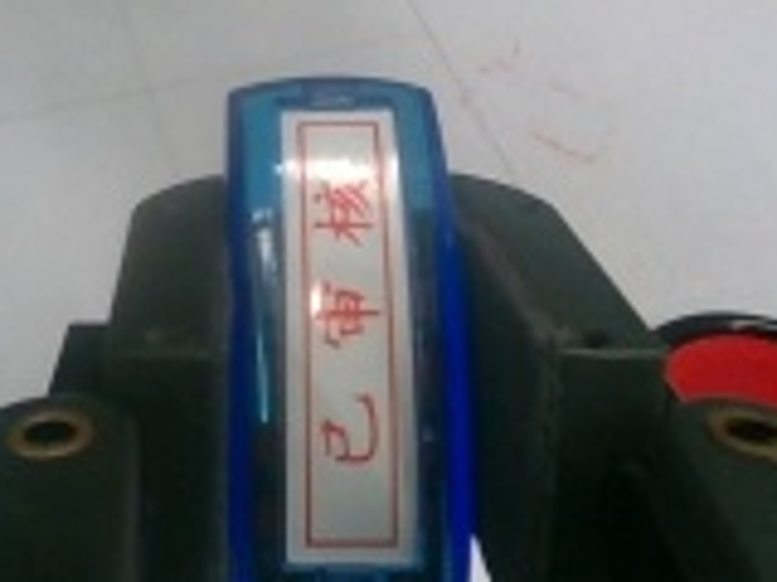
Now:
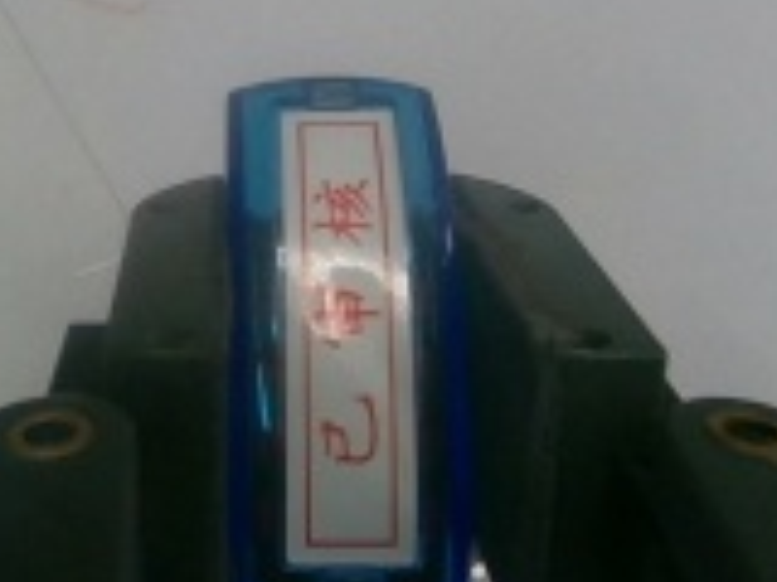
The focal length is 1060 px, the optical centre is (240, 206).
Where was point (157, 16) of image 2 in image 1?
[603, 166]
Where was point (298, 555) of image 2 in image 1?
moved
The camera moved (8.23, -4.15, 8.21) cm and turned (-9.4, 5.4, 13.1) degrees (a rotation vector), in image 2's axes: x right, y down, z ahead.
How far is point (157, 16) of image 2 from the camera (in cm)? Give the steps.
Match in image 1: (603, 166)
Lens distortion: small
With the camera's turn undone = (603, 166) rotated by (9.4, -5.4, -13.1) degrees = (465, -77)
Parallax in x = 465 - 157 = 308 px
Pixels from centre = 465 - 240 = 225 px
Depth = (focal length * move right - pixels from centre * move ahead) / parallax = (1060 * 8.23 - 225 * 8.21) / 308 = (8723.8 - 1847.25) / 308 = 6876.55 / 308 = 22.3 cm
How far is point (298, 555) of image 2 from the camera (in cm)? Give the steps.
Match in image 1: it moved, so can't triangulate
Depth ~ 8.4 cm
